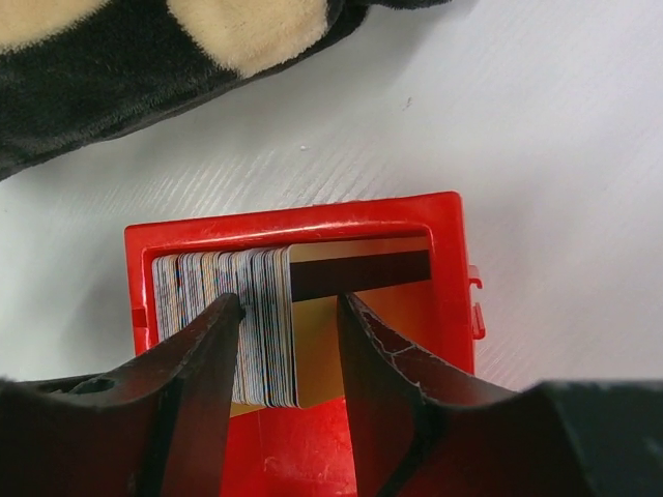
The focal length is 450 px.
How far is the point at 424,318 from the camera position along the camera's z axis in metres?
0.161

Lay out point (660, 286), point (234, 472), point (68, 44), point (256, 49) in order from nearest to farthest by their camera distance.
point (68, 44) < point (256, 49) < point (660, 286) < point (234, 472)

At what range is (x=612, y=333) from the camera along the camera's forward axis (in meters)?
0.192

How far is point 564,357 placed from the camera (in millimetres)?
197

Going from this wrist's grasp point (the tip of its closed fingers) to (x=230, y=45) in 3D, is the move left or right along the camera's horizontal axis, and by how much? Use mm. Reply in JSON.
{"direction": "left", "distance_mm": 18}

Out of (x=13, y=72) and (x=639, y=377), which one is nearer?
(x=13, y=72)

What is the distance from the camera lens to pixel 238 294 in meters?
0.149

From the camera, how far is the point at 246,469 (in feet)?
0.735

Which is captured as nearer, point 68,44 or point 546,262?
point 68,44

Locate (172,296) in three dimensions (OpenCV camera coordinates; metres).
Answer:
(-0.058, 0.018, 0.159)

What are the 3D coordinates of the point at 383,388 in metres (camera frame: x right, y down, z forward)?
(0.009, 0.025, 0.080)

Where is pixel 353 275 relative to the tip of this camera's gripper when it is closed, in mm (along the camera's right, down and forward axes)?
(22, -8, 3)

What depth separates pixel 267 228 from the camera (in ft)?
0.499

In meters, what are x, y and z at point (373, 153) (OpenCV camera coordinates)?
(0.019, -0.045, 0.215)

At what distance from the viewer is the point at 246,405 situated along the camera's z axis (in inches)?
6.36

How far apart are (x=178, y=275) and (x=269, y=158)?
94mm

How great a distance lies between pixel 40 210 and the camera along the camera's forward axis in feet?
0.899

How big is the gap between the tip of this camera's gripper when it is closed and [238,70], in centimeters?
8.2

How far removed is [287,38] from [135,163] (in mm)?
143

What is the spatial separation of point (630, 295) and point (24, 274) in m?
0.338

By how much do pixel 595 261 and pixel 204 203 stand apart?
18.6 cm

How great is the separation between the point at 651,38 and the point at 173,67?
18.1 centimetres

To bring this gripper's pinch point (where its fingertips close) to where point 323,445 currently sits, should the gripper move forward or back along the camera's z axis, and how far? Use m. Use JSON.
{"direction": "forward", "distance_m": 0.076}

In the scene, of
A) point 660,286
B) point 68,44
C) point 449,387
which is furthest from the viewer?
point 660,286

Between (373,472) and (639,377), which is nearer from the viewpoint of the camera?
(373,472)

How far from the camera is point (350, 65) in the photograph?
0.216 metres

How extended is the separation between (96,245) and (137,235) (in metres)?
0.123
